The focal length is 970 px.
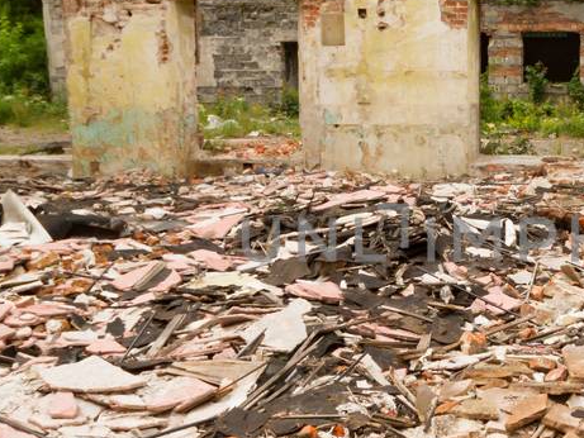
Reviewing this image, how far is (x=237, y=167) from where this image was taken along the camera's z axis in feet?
44.7

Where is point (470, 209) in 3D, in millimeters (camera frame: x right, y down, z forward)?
(1794, -98, 9612)

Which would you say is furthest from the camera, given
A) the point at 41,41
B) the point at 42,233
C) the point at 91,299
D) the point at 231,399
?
the point at 41,41

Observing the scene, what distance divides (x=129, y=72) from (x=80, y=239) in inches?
189

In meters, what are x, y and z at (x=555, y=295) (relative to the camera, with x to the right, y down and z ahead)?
(1.90, 0.56, 6.82)

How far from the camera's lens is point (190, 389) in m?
5.42

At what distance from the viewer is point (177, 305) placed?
6.92 metres

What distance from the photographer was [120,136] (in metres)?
13.4

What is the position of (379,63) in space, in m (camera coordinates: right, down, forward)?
(1.15, -1.99, 12.54)

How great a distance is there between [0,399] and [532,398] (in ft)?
9.15

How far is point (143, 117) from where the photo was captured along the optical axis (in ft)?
43.7

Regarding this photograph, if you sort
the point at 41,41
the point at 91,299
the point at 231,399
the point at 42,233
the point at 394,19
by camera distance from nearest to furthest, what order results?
the point at 231,399 < the point at 91,299 < the point at 42,233 < the point at 394,19 < the point at 41,41

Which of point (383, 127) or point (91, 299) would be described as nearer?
point (91, 299)

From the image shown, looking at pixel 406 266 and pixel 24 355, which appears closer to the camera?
pixel 24 355

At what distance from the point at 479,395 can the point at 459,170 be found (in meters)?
7.76

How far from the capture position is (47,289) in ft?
25.1

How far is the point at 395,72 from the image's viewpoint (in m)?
12.5

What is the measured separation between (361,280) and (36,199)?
5406 mm

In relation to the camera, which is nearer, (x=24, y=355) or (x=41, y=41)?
(x=24, y=355)

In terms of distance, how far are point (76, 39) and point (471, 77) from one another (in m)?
5.02

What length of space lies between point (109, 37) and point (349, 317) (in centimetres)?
785

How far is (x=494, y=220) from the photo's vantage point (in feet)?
28.7

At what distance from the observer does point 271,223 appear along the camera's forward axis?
9.05m
